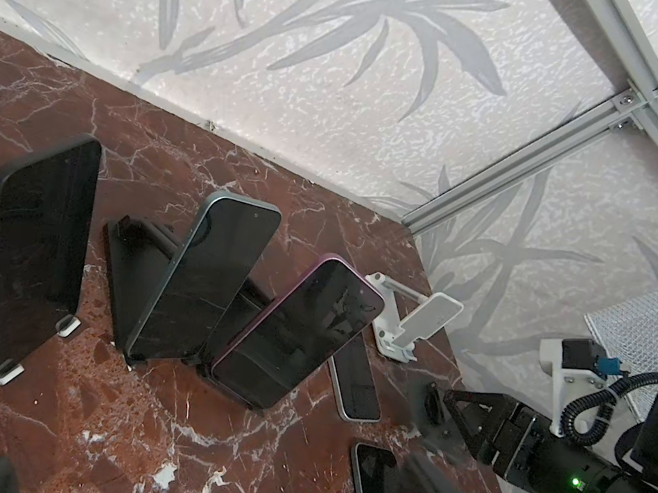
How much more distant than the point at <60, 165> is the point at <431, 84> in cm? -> 47.3
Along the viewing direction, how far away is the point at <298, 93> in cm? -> 62.9
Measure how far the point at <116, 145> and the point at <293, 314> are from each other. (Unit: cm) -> 24.2
